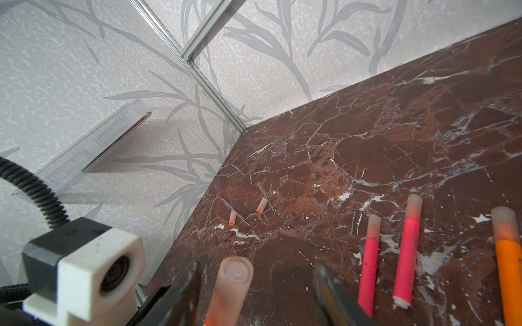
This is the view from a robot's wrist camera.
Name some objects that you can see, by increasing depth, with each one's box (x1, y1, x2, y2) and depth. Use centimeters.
pink marker: [393, 194, 422, 309], 20.4 cm
pink marker: [358, 214, 381, 318], 21.8 cm
translucent marker cap: [406, 194, 423, 221], 24.8 cm
translucent marker cap: [366, 214, 381, 242], 26.6 cm
clear plastic wall shelf: [12, 98, 151, 203], 44.3 cm

